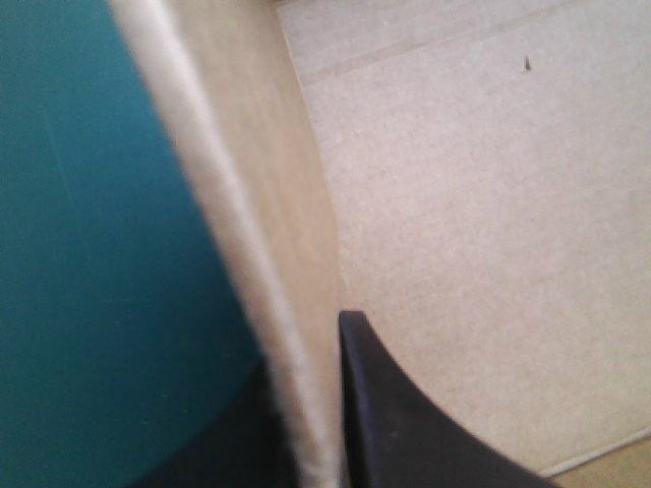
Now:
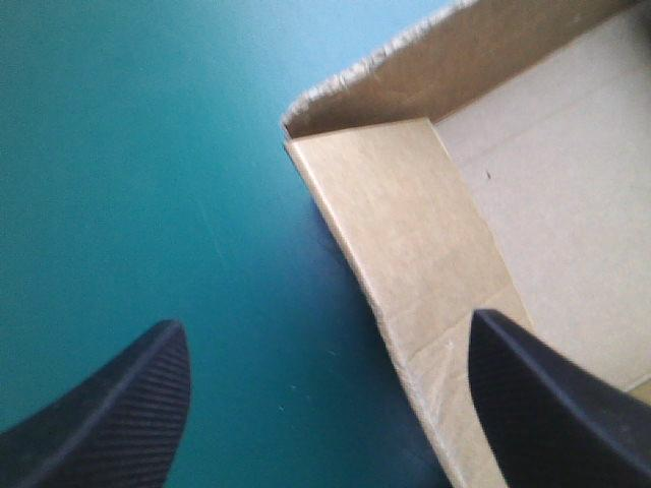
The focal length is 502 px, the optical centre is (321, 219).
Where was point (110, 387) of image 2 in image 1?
on the gripper
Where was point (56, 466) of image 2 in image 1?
on the gripper
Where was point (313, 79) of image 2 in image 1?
out of view
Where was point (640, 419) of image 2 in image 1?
on the gripper
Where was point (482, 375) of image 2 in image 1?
on the gripper
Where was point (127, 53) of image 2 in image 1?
out of view
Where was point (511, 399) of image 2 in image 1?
on the gripper
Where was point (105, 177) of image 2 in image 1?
out of view
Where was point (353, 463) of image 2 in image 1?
out of view
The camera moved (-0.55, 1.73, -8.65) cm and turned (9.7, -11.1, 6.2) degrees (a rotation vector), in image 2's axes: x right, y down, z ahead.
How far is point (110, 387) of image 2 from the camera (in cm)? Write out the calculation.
Match in image 1: it moves with the camera, so can't triangulate
Depth by eye ≈ 8.7 cm
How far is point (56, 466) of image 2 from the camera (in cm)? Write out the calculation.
Match in image 1: it moves with the camera, so can't triangulate
Depth by eye ≈ 6.6 cm
